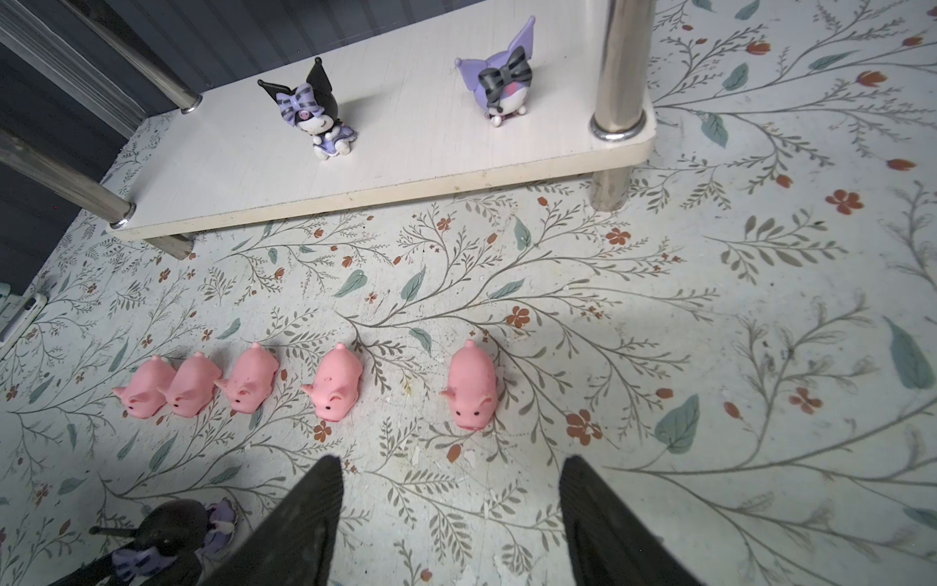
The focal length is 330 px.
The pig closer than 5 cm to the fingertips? No.
